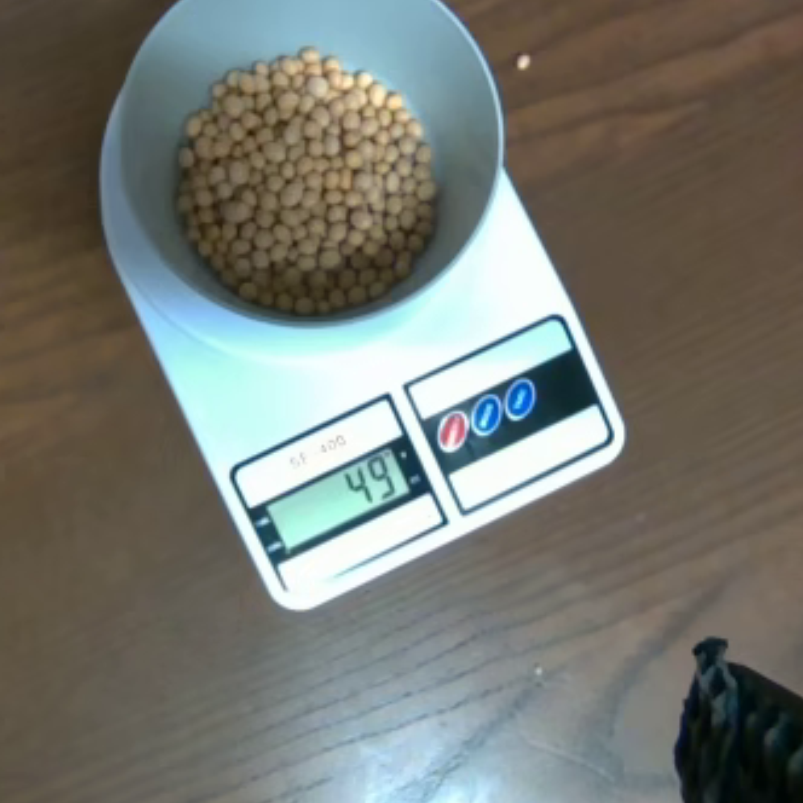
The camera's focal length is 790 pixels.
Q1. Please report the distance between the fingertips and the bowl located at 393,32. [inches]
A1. 9.4in.

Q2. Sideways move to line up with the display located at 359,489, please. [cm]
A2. 1.5cm right.

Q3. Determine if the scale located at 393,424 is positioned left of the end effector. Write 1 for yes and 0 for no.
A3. 0

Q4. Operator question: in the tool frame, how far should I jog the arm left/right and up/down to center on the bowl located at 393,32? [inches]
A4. 1.0in right; 3.0in up.

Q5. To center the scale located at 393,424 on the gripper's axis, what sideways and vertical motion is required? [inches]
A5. 1.1in right; 2.3in down.

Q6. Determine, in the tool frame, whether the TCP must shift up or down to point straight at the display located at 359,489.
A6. Down.

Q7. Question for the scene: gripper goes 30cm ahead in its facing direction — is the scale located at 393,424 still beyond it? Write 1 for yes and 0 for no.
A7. 0

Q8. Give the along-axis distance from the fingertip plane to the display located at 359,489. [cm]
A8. 18.8cm.

